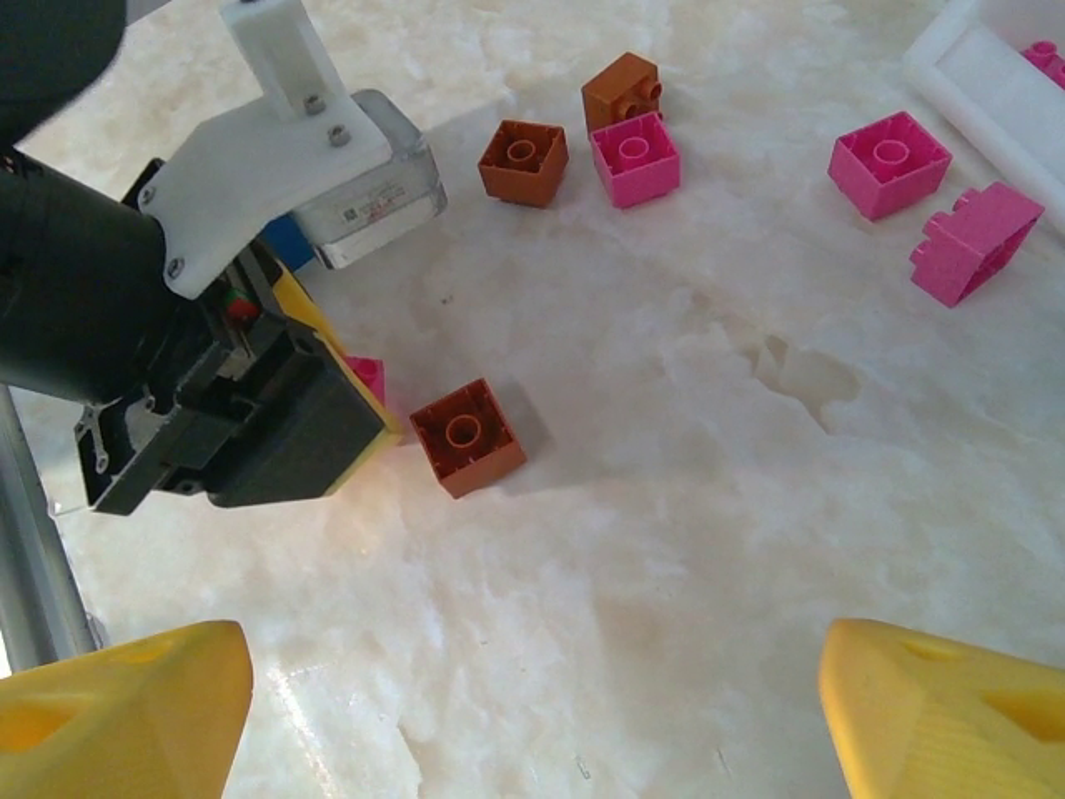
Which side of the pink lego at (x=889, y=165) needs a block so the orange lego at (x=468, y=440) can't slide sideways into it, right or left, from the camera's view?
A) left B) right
A
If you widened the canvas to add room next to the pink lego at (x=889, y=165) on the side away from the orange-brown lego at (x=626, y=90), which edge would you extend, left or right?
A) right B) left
A
